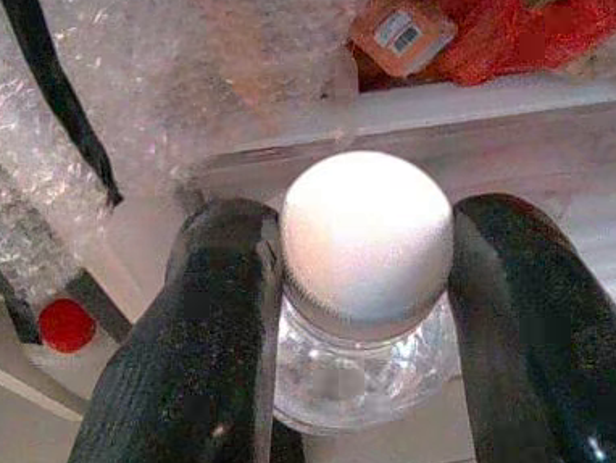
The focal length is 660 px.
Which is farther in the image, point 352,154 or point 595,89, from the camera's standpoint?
point 595,89

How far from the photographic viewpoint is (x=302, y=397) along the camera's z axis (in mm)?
124

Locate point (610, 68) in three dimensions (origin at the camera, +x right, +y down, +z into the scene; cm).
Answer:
(20.4, -11.0, 43.1)

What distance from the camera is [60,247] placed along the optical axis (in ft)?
0.919

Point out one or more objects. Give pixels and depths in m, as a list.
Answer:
- bottle (365,284): 0.092 m
- black strap (23,12): 0.181 m

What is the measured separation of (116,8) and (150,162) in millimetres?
104

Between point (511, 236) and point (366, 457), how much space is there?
66.3cm

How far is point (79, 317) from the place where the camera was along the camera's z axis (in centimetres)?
52.6

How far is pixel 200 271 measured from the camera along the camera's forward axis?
7.6 centimetres

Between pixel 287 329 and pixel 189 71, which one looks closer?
pixel 287 329

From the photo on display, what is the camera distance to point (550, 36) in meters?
0.416

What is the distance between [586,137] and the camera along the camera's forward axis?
0.533m

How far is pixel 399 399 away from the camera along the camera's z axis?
12.7 centimetres

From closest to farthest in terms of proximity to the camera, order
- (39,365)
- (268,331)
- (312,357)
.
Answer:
(268,331), (312,357), (39,365)

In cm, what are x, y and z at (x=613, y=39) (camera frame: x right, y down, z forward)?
(19.8, -12.4, 41.2)

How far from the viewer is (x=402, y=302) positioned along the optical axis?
0.304ft

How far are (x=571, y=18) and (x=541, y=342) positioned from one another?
1.295ft

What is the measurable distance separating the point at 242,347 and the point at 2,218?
8.26 inches
